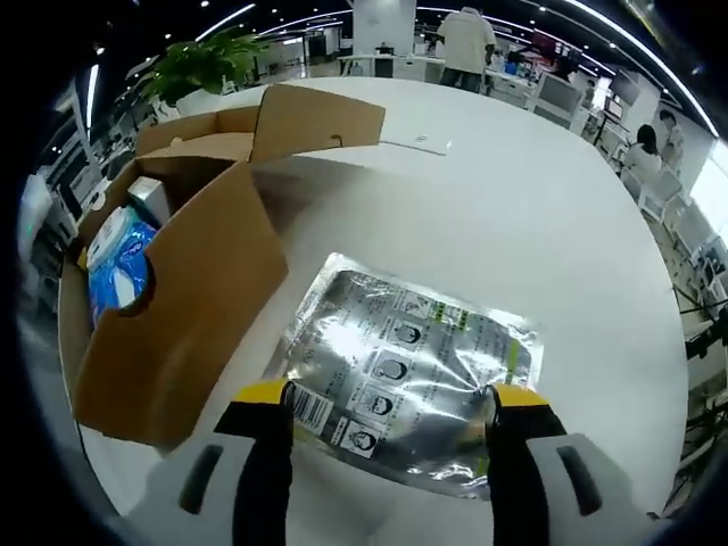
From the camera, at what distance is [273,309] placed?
14.5 cm

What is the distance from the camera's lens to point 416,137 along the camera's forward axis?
29.8 cm

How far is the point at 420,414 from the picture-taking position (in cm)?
11.0

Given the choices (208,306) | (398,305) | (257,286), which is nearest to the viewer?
(208,306)

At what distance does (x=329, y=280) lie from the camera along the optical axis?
159mm

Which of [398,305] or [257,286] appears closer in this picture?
[257,286]

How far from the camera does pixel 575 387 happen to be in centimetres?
11.5

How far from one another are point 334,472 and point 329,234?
16.4 cm

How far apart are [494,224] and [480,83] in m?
2.757

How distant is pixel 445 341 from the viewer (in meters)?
0.136

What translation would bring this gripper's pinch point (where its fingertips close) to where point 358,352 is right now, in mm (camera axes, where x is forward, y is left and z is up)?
(2, 25, 14)

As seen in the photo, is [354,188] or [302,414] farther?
[354,188]

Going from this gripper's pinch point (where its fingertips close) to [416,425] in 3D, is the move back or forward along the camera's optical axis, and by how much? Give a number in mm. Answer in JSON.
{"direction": "back", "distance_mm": 21}

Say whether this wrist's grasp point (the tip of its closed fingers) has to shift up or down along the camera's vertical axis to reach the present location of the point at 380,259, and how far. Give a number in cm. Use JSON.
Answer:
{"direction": "up", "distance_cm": 6.8}

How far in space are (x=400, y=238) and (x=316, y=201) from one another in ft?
0.289

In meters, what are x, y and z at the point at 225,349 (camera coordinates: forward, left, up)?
(0.115, 0.092, -0.042)

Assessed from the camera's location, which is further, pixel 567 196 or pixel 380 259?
pixel 567 196

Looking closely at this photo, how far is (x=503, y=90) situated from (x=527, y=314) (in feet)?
9.382

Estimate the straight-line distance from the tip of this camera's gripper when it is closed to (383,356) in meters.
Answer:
0.016

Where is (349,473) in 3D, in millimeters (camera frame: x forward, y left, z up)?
(94, 17, -102)

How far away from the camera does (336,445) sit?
0.100m

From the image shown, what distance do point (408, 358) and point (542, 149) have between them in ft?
1.499

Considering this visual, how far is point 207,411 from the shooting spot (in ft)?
0.337

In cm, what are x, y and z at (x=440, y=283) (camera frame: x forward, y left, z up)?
(16.1, -4.0, -0.4)

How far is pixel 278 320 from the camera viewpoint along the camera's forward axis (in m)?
0.142

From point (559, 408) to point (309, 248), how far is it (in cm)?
21.4

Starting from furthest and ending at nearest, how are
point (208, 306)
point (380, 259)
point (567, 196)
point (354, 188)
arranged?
point (567, 196) > point (354, 188) > point (380, 259) > point (208, 306)
